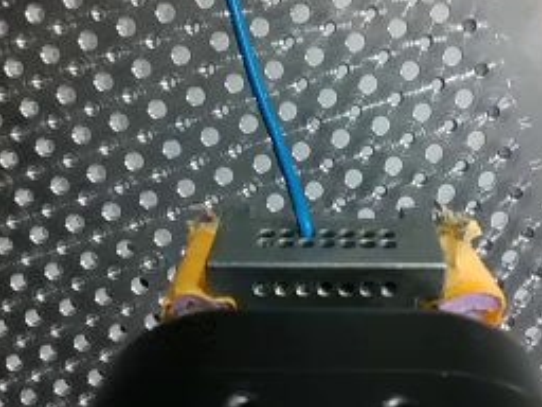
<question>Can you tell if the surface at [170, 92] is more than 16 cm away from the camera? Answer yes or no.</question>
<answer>yes</answer>
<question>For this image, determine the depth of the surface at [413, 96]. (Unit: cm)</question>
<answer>31.4 cm</answer>
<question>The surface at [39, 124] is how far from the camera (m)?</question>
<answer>0.327 m</answer>
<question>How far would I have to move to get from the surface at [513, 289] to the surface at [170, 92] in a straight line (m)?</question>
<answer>0.201 m</answer>
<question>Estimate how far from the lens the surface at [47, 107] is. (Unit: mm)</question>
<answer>326 mm</answer>
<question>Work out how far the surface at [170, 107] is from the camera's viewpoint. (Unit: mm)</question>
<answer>320 mm</answer>
